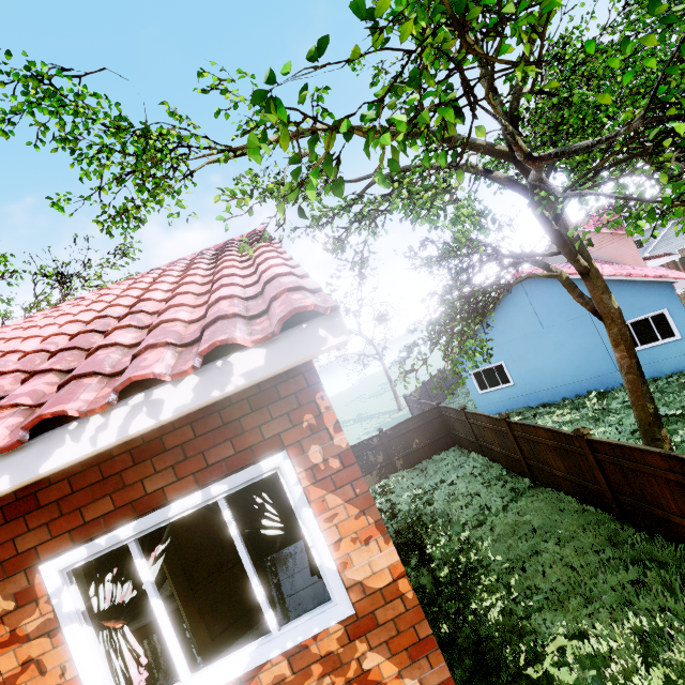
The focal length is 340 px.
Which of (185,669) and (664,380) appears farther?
(664,380)

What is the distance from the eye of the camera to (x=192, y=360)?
2316mm

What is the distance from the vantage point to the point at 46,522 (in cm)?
264

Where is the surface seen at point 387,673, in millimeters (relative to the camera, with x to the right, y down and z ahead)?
(365, 2658, 2748)

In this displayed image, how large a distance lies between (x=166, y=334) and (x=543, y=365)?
19.2 m

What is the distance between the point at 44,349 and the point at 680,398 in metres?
18.2

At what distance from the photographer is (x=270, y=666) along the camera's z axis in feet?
8.79

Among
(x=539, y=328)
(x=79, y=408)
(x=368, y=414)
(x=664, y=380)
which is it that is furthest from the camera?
(x=368, y=414)

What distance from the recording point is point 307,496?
111 inches

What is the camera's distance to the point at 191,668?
4066 mm

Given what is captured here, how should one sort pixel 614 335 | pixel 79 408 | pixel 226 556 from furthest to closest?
pixel 614 335, pixel 226 556, pixel 79 408

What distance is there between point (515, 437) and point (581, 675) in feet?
22.1

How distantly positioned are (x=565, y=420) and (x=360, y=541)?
616 inches

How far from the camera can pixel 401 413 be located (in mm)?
31938

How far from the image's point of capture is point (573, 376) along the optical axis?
17.1 meters

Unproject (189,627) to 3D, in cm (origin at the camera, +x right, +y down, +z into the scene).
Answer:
(-190, 355, 426)

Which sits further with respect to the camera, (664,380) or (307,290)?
(664,380)

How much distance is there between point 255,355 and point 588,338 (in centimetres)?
1879

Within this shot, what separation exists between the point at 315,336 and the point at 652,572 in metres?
8.77

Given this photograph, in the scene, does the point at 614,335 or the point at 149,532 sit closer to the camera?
the point at 149,532

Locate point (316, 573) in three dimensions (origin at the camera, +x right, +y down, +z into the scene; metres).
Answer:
(-0.22, 1.95, 2.90)

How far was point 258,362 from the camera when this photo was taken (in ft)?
7.52

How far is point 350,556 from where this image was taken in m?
2.81
